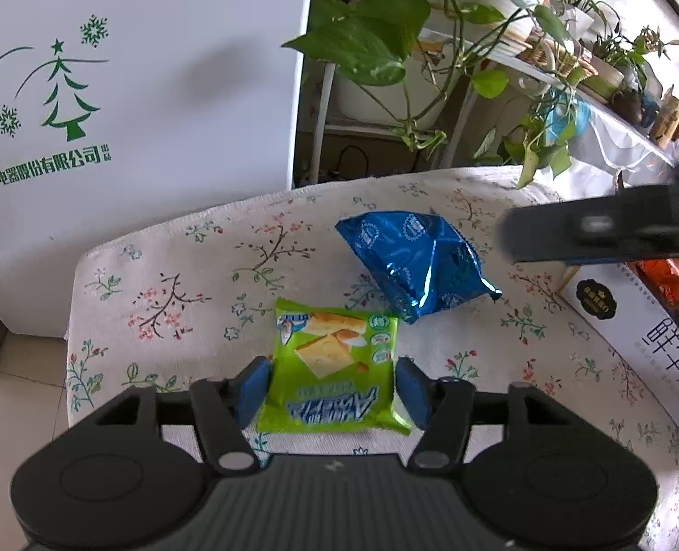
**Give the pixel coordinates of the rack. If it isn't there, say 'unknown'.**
(x=321, y=127)

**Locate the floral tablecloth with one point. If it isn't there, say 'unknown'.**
(x=182, y=276)

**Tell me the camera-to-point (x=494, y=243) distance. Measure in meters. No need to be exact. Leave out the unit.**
0.28

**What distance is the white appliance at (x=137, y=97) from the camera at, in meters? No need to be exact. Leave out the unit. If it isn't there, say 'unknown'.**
0.18

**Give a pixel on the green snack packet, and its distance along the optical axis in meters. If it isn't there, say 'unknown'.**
(x=333, y=368), 0.13 m

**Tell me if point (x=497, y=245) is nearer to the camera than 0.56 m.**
yes

